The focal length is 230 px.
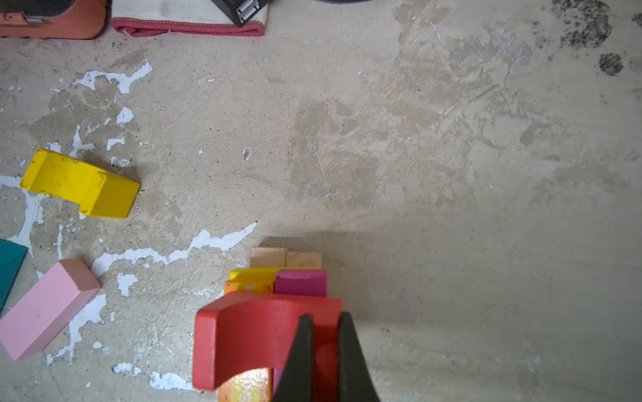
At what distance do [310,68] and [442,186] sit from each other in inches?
5.48

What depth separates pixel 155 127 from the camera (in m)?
0.189

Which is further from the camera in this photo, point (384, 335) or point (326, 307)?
point (384, 335)

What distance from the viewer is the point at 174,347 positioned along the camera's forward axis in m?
0.164

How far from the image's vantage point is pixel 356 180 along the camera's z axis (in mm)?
176

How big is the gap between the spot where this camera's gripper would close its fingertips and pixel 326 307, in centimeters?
1.1

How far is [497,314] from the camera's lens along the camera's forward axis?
0.520 ft

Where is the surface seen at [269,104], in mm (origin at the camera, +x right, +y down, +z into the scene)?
(-42, -74, 187)

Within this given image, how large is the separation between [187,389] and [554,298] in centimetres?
26.6

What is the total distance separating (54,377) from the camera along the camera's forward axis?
16.5 centimetres

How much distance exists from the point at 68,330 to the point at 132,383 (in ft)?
0.206

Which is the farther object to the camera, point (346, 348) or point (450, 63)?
point (450, 63)

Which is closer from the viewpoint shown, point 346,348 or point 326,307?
point 346,348

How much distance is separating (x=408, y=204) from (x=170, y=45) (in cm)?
24.0

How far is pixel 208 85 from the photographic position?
0.192 m

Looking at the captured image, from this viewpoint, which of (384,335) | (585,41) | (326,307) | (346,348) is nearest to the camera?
(346,348)

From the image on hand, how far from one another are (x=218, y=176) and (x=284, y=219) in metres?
0.063

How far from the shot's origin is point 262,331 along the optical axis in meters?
0.108

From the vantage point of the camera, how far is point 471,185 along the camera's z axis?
172 millimetres

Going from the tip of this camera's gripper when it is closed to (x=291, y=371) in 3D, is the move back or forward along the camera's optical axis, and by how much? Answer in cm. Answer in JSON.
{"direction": "back", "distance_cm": 2.9}

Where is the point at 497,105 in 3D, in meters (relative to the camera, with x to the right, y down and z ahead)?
(0.141, -0.071, 0.180)

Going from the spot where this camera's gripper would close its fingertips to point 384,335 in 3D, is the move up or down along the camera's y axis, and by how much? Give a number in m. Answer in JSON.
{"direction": "down", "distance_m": 0.039}

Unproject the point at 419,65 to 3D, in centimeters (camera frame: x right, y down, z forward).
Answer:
(8.2, -10.4, 18.7)

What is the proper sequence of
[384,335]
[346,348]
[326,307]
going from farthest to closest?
1. [384,335]
2. [326,307]
3. [346,348]

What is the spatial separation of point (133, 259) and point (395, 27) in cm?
27.6

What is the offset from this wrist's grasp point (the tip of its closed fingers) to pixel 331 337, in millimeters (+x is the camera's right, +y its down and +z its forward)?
(5, -1, -7)

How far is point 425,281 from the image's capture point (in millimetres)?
163
